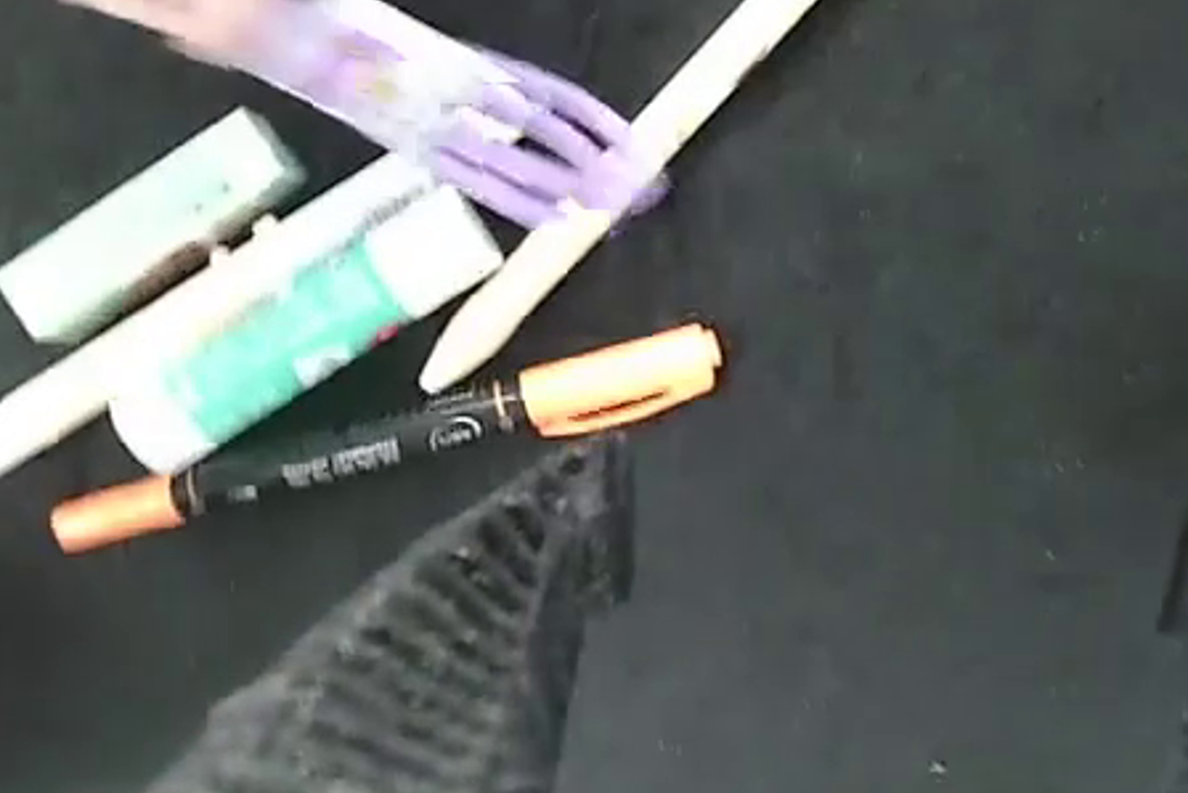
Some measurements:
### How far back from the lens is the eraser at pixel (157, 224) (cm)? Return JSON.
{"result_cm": 25}

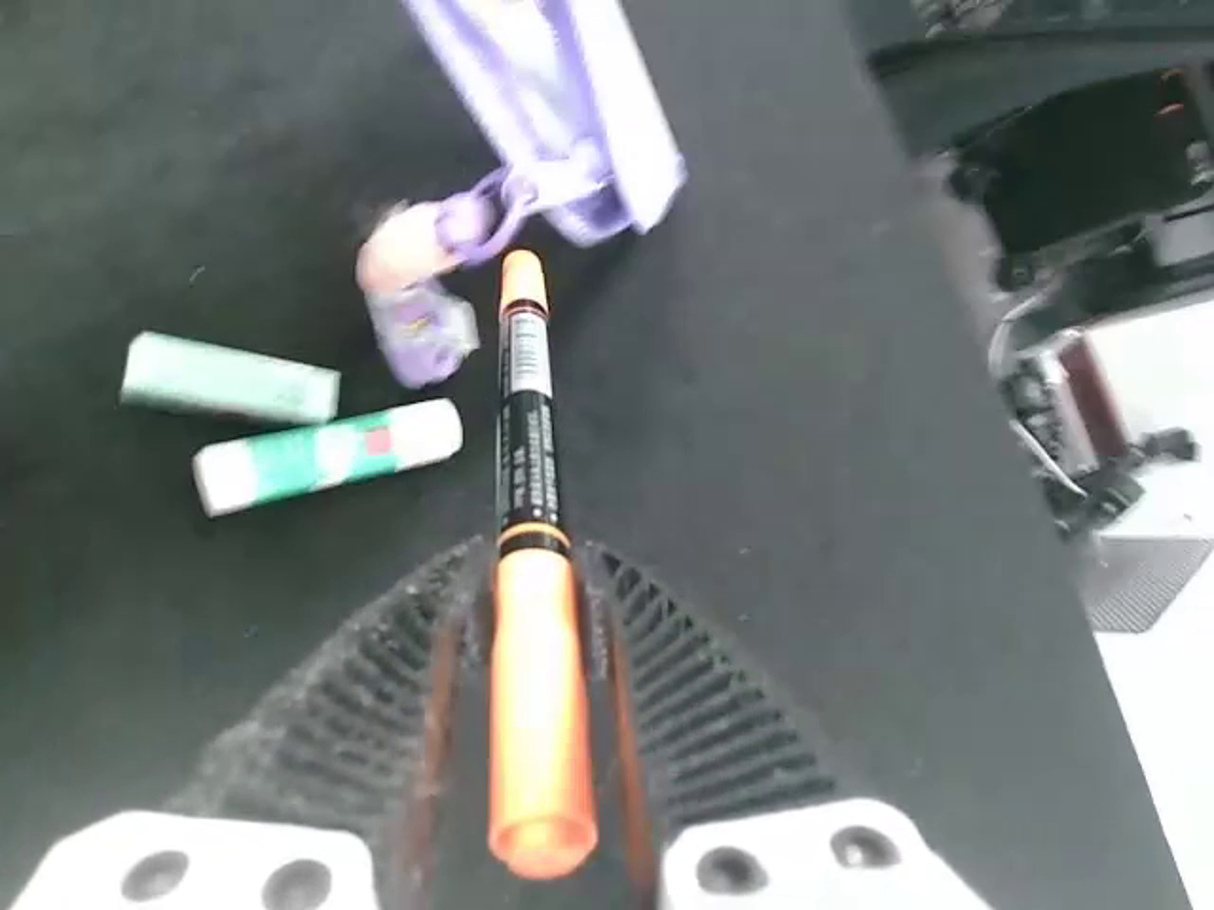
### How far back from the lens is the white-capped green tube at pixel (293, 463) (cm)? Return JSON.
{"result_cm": 28}

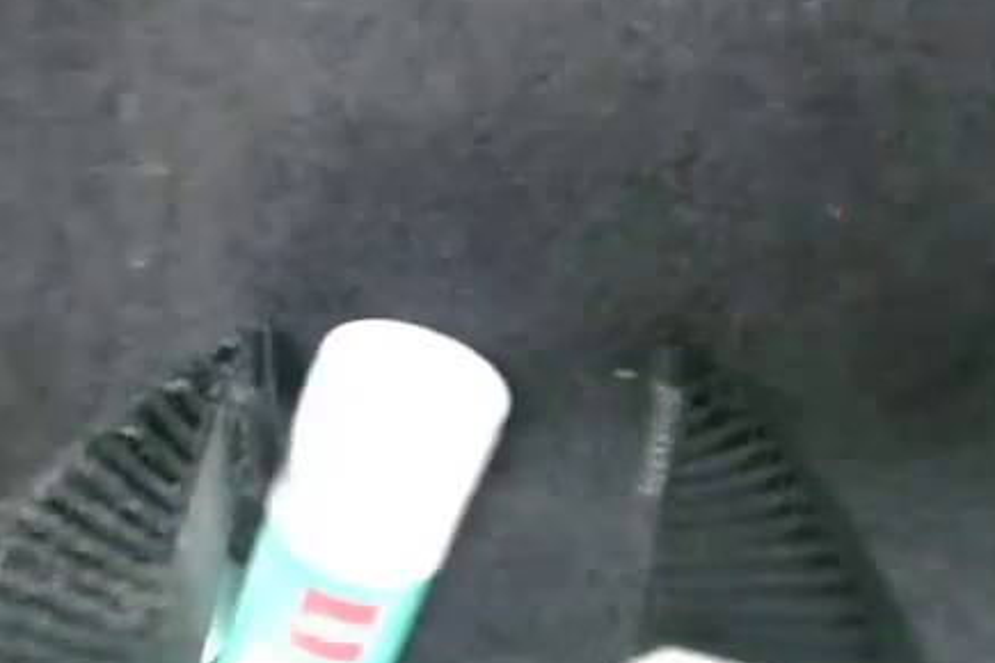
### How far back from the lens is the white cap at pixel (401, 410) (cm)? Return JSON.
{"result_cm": 12}

